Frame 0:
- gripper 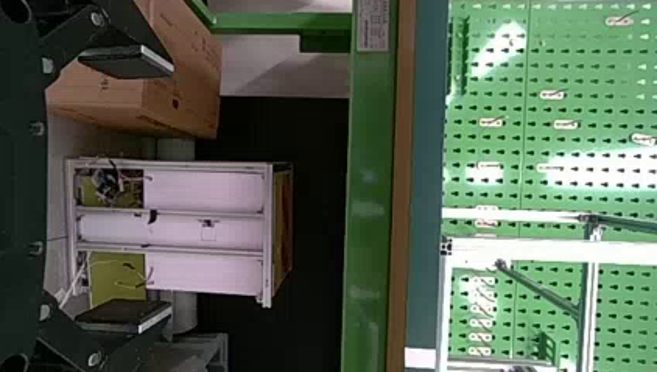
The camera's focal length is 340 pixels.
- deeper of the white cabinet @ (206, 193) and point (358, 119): white cabinet @ (206, 193)
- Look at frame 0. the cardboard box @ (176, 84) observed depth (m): 0.840
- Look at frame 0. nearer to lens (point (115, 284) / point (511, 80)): point (115, 284)
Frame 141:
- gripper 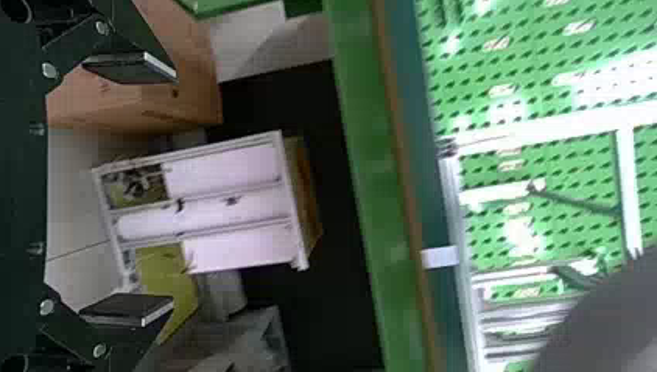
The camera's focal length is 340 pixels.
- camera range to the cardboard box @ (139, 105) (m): 0.741
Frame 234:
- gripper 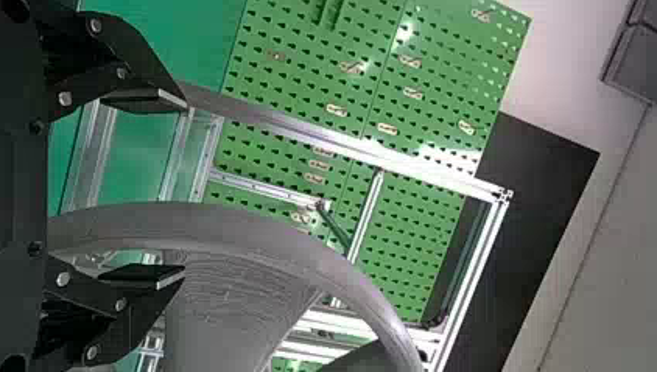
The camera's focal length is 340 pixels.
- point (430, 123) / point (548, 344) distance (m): 1.386
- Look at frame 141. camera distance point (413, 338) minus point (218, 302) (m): -0.734
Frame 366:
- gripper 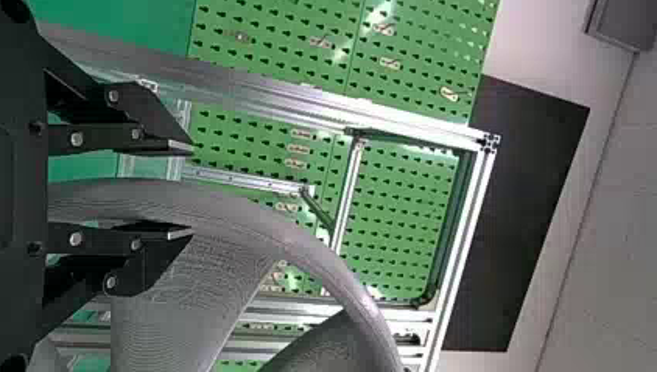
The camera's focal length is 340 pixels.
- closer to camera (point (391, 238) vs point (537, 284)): point (391, 238)
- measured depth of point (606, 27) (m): 1.442
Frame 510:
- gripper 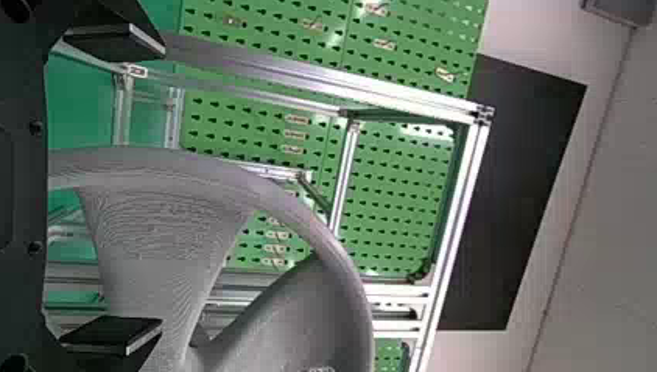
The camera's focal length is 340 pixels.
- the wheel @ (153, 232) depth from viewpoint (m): 0.177
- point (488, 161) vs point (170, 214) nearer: point (170, 214)
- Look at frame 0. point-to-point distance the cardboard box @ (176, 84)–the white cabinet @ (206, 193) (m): 0.283
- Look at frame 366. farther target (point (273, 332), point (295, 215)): point (295, 215)
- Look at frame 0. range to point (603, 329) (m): 1.141
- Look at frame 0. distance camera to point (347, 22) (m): 1.045
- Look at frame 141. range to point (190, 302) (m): 1.170
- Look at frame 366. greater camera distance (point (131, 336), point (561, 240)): point (561, 240)
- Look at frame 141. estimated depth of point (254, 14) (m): 1.296
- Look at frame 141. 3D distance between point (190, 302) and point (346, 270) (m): 0.568
